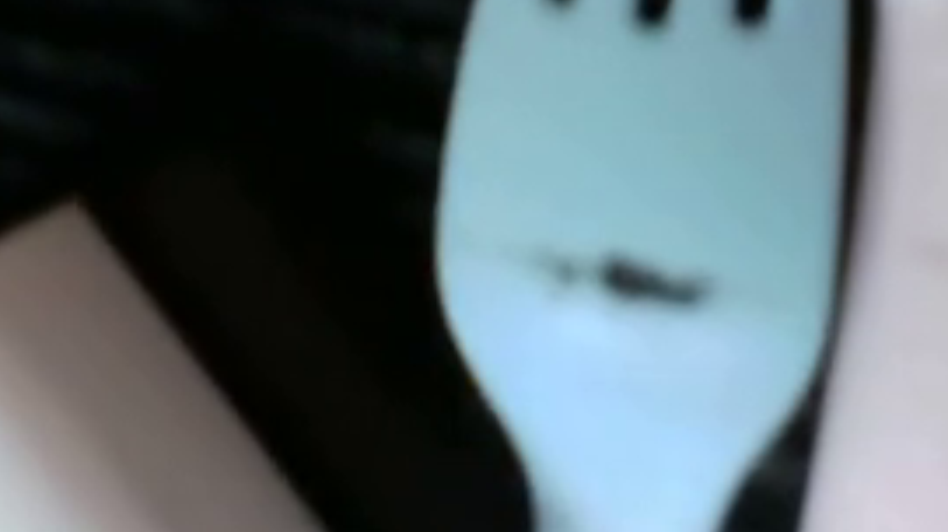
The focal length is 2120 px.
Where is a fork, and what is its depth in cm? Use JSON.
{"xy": [641, 173], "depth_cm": 14.9}
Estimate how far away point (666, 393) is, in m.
0.150
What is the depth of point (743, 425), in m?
0.150
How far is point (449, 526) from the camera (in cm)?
16.3
